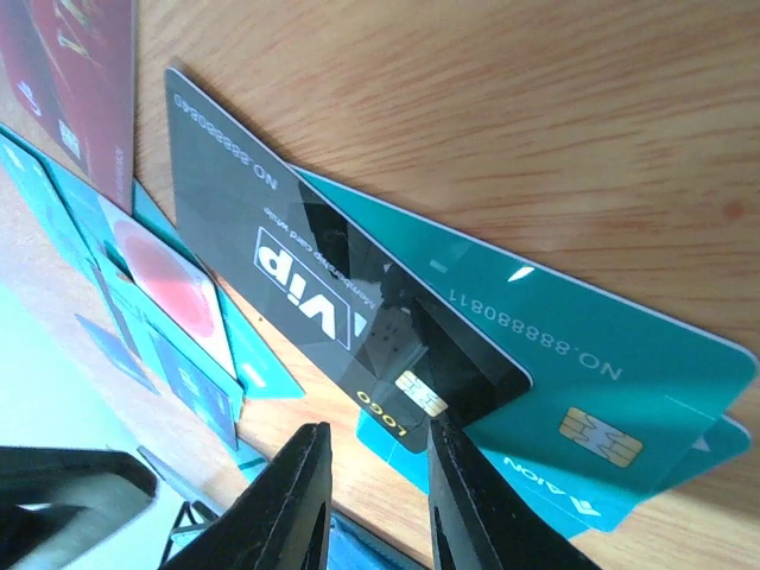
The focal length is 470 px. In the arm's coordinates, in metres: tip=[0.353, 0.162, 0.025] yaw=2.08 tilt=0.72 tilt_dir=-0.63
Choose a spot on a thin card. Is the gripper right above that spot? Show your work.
Thin card: at (388, 341)
Going straight down, the gripper lands at: (413, 407)
Error right in the image ≈ -0.006 m
Error up in the image ≈ 0.017 m
Image right, in the arm's axes = (cos(yaw), sin(yaw)) = (cos(2.08), sin(2.08)) = (-0.487, 0.873)
Image up, in the arm's axes = (-sin(yaw), cos(yaw)) = (-0.873, -0.487)
Move = error right · image right + error up · image up = -0.006 · (-0.487, 0.873) + 0.017 · (-0.873, -0.487) = (-0.012, -0.014) m
New position = tip + move = (0.353, 0.162) + (-0.012, -0.014) = (0.341, 0.148) m
Distance to move = √((-0.012)² + (-0.014)²) = 0.018 m
Lined up (within 0.02 m)? 0.018 < 0.02, so yes
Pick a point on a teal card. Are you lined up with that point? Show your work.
Teal card: at (632, 382)
Going straight down, the gripper lands at: (413, 407)
Error right in the image ≈ 0.033 m
Error up in the image ≈ 0.037 m
Image right, in the arm's axes = (cos(yaw), sin(yaw)) = (cos(2.08), sin(2.08)) = (-0.487, 0.873)
Image up, in the arm's axes = (-sin(yaw), cos(yaw)) = (-0.873, -0.487)
Move = error right · image right + error up · image up = 0.033 · (-0.487, 0.873) + 0.037 · (-0.873, -0.487) = (-0.048, 0.011) m
New position = tip + move = (0.353, 0.162) + (-0.048, 0.011) = (0.305, 0.173) m
Distance to move = √((-0.048)² + 0.011²) = 0.049 m
Lined up (within 0.02 m)? 0.049 ≥ 0.02, so no
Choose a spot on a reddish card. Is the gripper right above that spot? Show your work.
Reddish card: at (67, 50)
Going straight down, the gripper lands at: (413, 407)
Error right in the image ≈ -0.099 m
Error up in the image ≈ 0.057 m
Image right, in the arm's axes = (cos(yaw), sin(yaw)) = (cos(2.08), sin(2.08)) = (-0.487, 0.873)
Image up, in the arm's axes = (-sin(yaw), cos(yaw)) = (-0.873, -0.487)
Move = error right · image right + error up · image up = -0.099 · (-0.487, 0.873) + 0.057 · (-0.873, -0.487) = (-0.002, -0.114) m
New position = tip + move = (0.353, 0.162) + (-0.002, -0.114) = (0.351, 0.048) m
Distance to move = √((-0.002)² + (-0.114)²) = 0.114 m
Lined up (within 0.02 m)? 0.114 ≥ 0.02, so no
